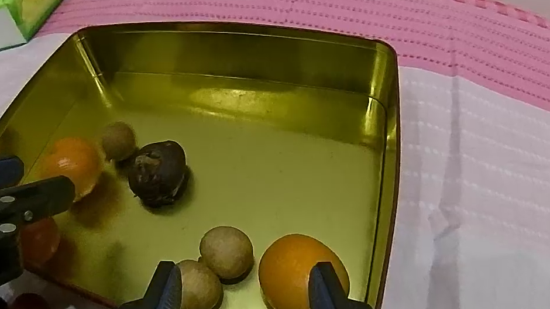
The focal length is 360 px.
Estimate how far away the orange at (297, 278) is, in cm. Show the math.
True span ≈ 3.4 cm
Opposite edges: (269, 304), (330, 249)
Apparent span = √((330 − 269)² + (304 − 249)²) = 82 px
Depth = focal length × true span / apparent span = 360 × 3.4 / 82 = 14.9 cm
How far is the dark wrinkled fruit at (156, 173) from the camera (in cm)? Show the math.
True span ≈ 3.5 cm
Opposite edges: (151, 144), (163, 205)
Apparent span = √((163 − 151)² + (205 − 144)²) = 62 px
Depth = focal length × true span / apparent span = 360 × 3.5 / 62 = 20.3 cm
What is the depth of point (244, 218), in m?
0.195
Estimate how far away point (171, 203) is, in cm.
20.6
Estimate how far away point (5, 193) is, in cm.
13.3
